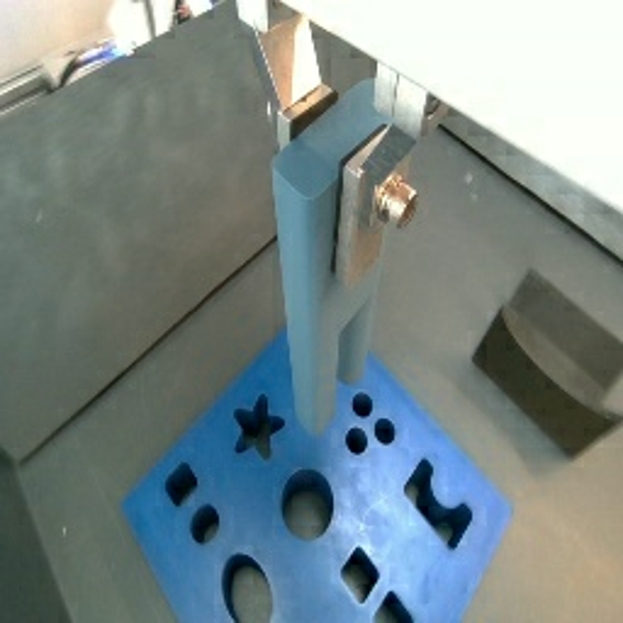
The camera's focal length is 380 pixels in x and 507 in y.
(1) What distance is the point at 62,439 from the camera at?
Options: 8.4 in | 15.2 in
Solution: 15.2 in
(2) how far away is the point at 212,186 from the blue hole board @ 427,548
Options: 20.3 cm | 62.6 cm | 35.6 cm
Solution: 35.6 cm
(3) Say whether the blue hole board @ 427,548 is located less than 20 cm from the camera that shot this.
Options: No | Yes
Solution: No
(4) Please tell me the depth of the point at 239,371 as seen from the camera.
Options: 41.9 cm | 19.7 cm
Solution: 41.9 cm
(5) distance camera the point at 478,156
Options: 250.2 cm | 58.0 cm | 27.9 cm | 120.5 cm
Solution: 58.0 cm
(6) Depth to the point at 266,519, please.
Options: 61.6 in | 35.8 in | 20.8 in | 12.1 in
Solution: 12.1 in
